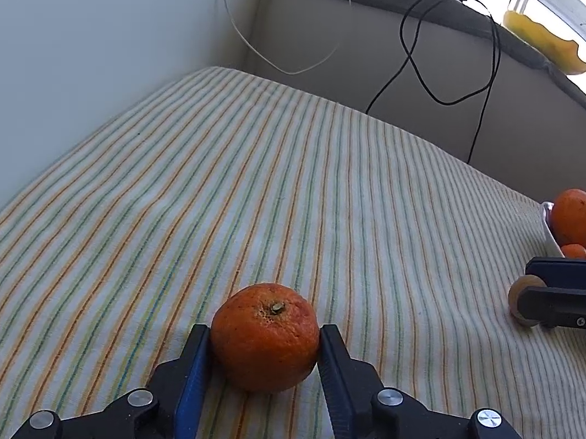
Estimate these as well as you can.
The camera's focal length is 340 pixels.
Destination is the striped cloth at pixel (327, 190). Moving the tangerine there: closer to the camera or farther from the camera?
Farther.
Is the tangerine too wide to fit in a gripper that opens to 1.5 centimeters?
Yes.
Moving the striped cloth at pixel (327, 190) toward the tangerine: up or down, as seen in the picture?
Down.
